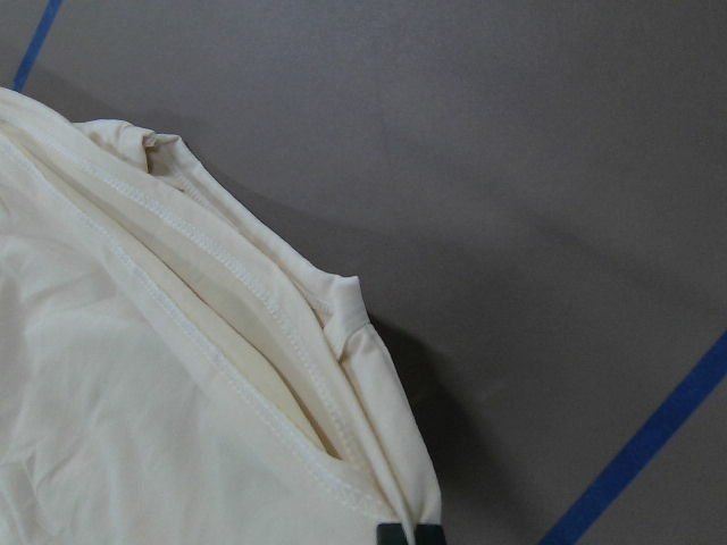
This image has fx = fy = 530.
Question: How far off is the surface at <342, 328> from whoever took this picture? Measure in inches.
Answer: I'd say 7.6 in.

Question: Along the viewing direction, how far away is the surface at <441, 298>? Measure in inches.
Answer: Around 9.3 in.

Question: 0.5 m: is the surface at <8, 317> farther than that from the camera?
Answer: No.

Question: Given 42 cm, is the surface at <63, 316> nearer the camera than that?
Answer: Yes.

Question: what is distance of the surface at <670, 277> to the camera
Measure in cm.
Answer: Depth: 20.4 cm.

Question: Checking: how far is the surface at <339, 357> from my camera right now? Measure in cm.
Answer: Roughly 19.1 cm.

